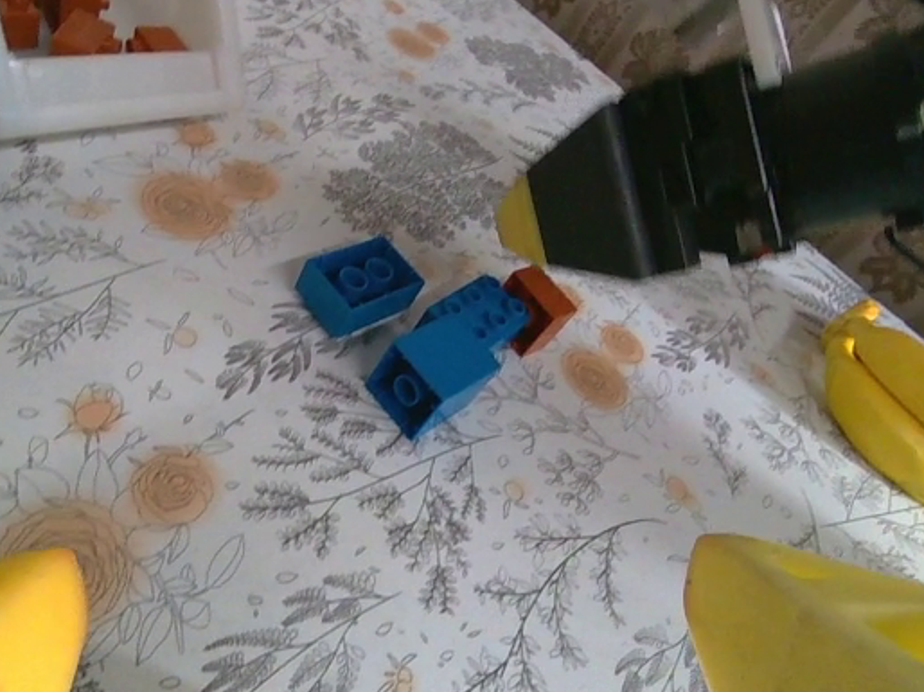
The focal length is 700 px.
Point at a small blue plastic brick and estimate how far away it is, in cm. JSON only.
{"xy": [358, 284], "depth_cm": 30.9}
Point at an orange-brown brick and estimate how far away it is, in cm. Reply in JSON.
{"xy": [151, 40], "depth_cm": 33.7}
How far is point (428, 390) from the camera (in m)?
0.28
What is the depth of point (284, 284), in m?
0.32
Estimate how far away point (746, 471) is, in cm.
35.8
